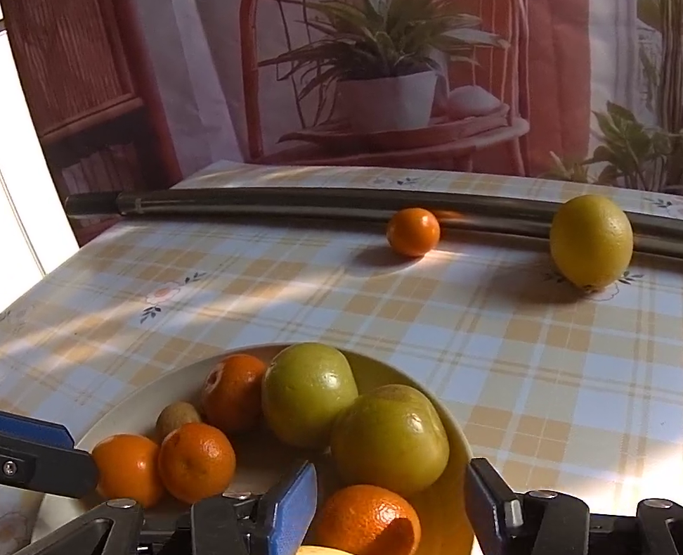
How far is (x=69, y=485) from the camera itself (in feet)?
0.540

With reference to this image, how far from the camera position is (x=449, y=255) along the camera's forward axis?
0.375 meters

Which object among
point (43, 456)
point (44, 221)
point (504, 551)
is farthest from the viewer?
point (44, 221)

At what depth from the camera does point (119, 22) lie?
62.0 centimetres

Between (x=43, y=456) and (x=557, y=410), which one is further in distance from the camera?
(x=557, y=410)

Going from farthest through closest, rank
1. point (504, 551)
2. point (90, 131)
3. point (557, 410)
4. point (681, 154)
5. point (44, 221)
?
point (44, 221) → point (681, 154) → point (90, 131) → point (557, 410) → point (504, 551)

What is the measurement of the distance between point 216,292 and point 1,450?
9.91 inches

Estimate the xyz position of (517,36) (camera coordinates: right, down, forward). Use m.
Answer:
(0.248, -0.366, 0.691)

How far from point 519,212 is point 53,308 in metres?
0.404

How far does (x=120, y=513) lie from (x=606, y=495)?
19.0 cm

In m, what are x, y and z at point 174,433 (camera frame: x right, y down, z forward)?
(-0.075, 0.067, 0.218)

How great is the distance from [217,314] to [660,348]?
0.943 feet

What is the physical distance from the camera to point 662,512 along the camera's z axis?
0.245ft

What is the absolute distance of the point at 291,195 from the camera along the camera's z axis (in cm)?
46.3

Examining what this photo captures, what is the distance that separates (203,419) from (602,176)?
0.808m

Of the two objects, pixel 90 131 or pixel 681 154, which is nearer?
pixel 90 131

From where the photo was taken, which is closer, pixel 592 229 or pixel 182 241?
pixel 592 229

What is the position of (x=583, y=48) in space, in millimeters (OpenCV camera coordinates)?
(363, -370, 704)

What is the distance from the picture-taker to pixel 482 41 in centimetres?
69.1

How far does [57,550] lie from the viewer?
0.066 metres

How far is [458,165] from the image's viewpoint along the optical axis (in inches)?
30.57

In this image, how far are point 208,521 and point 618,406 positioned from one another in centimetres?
21.5

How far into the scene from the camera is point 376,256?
0.393 meters
